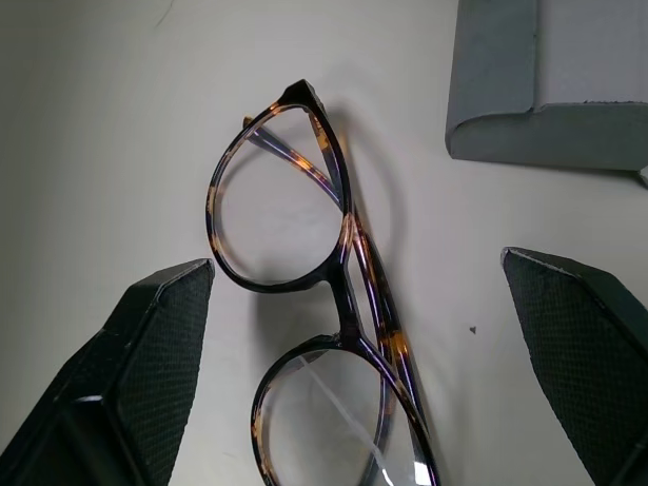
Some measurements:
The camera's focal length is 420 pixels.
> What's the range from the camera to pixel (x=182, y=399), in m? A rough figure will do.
0.08 m.
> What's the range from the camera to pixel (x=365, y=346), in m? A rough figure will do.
0.11 m.
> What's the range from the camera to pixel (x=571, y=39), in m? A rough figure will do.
0.12 m.
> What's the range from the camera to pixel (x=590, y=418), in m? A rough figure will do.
0.07 m.
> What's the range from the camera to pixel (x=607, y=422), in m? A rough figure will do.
0.07 m.
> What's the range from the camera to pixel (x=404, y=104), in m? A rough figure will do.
0.15 m.
